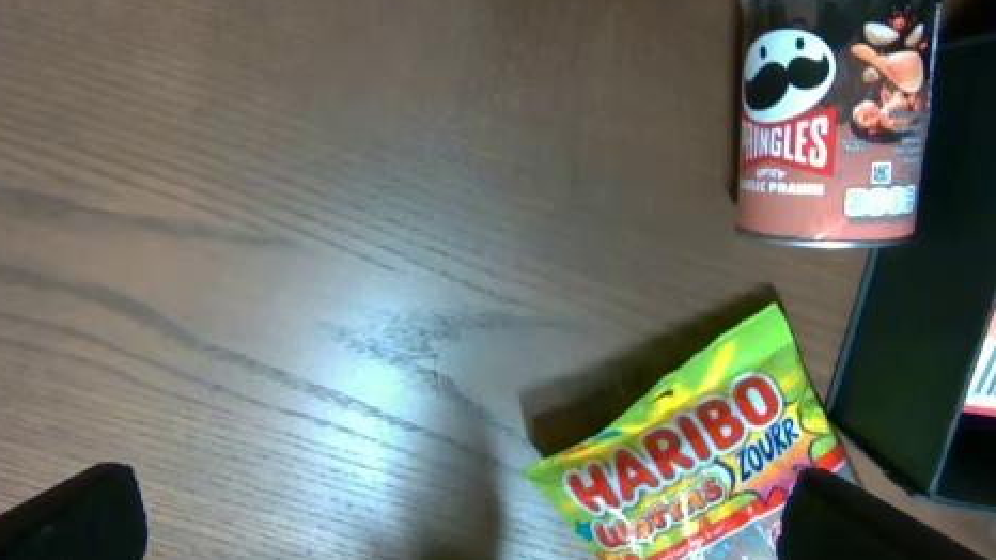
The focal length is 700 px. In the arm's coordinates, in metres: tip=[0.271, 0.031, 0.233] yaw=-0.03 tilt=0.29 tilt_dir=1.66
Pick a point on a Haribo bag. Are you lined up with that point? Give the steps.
Haribo bag: at (667, 490)
Going straight down, the gripper lands at: (472, 244)
Gap right in the picture ~ 0.092 m
Gap up in the picture ~ -0.111 m
Picture right, in the arm's axes = (cos(yaw), sin(yaw)) = (cos(-0.03), sin(-0.03)) = (1.000, -0.030)
Picture up, in the arm's axes = (-sin(yaw), cos(yaw)) = (0.030, 1.000)
Move = gap right * picture right + gap up * picture up = 0.092 * (1.000, -0.030) + (-0.111) * (0.030, 1.000) = (0.089, -0.114) m
New position = tip + move = (0.271, 0.031) + (0.089, -0.114) = (0.360, -0.083) m
Distance to move = sqrt(0.089**2 + (-0.114)**2) = 0.145 m
Lined up (within 0.02 m)? 0.145 >= 0.02, so no
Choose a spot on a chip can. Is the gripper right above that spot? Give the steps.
Chip can: at (843, 20)
Going straight down, the gripper lands at: (472, 244)
Gap right in the picture ~ 0.132 m
Gap up in the picture ~ 0.093 m
Picture right, in the arm's axes = (cos(yaw), sin(yaw)) = (cos(-0.03), sin(-0.03)) = (1.000, -0.030)
Picture up, in the arm's axes = (-sin(yaw), cos(yaw)) = (0.030, 1.000)
Move = gap right * picture right + gap up * picture up = 0.132 * (1.000, -0.030) + 0.093 * (0.030, 1.000) = (0.135, 0.089) m
New position = tip + move = (0.271, 0.031) + (0.135, 0.089) = (0.406, 0.120) m
Distance to move = sqrt(0.135**2 + 0.089**2) = 0.162 m
Lined up (within 0.02 m)? 0.162 >= 0.02, so no
